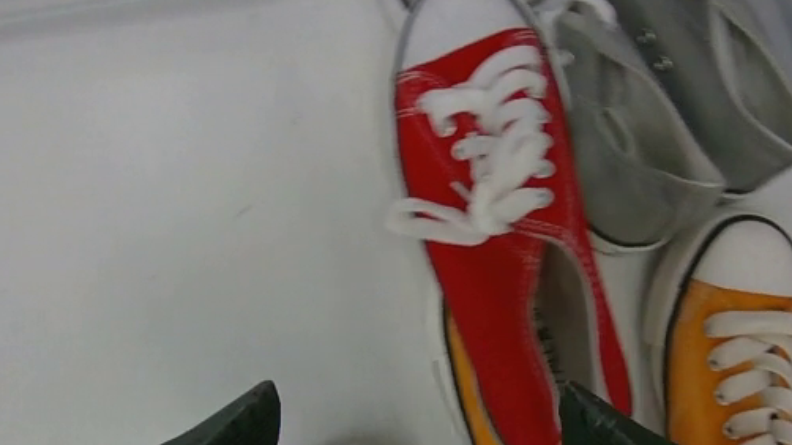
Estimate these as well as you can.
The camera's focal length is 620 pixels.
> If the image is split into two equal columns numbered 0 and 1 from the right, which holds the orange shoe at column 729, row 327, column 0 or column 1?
column 0
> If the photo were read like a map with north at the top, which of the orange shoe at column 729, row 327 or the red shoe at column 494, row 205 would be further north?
the red shoe
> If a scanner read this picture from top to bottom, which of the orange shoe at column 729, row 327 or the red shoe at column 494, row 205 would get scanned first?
the red shoe
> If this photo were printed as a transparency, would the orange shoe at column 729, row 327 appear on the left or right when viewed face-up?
right
